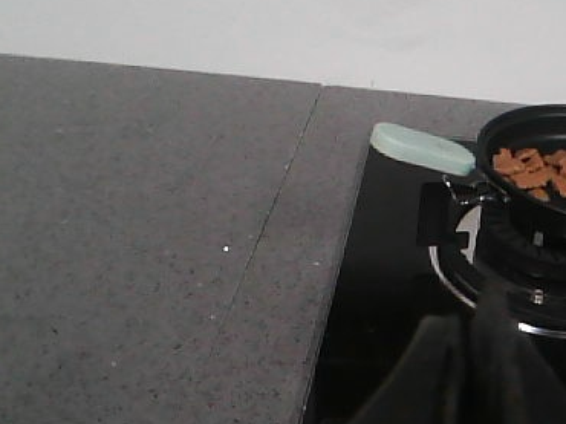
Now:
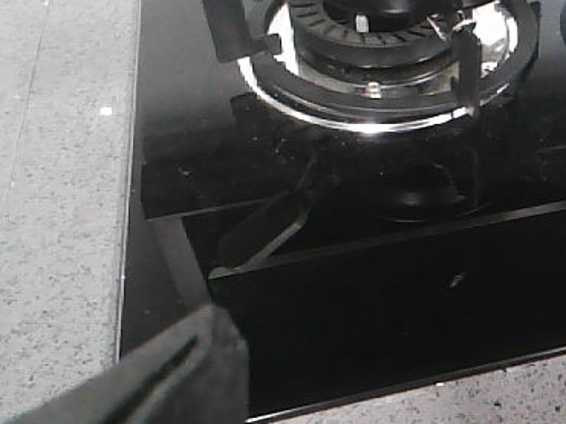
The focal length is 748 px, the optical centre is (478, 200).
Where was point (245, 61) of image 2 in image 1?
[434, 248]
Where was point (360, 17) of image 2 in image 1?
[538, 233]
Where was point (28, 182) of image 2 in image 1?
[245, 308]
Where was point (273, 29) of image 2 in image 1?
[463, 227]
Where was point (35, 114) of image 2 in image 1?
[262, 253]
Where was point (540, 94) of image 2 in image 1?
out of view
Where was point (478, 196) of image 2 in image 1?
out of view
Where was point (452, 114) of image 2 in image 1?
out of view
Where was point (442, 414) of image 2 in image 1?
out of view
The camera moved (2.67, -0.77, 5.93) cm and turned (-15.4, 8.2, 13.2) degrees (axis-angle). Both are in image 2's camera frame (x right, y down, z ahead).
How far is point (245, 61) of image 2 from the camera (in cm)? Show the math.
Match in image 1: (434, 248)
Lens distortion: small
Corrected for the turn = (434, 248) rotated by (15.4, -8.2, -13.2) degrees = (312, 67)
Parallax in x = 312 - 245 = 67 px
Pixels from centre = 312 - 478 = -166 px
Depth = (focal length * move right - pixels from centre * move ahead) / parallax = (748 * 2.67 - (-166) * 5.93) / 67 = (1997.16 - (-984.38)) / 67 = 2981.54 / 67 = 44.5 cm
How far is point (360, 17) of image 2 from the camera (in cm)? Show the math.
Match in image 1: (538, 233)
Lens distortion: small
Corrected for the turn = (538, 233) rotated by (15.4, -8.2, -13.2) degrees = (414, 28)
Parallax in x = 414 - 360 = 54 px
Pixels from centre = 414 - 478 = -64 px
Depth = (focal length * move right - pixels from centre * move ahead) / parallax = (748 * 2.67 - (-64) * 5.93) / 54 = (1997.16 - (-379.52)) / 54 = 2376.68 / 54 = 44.0 cm
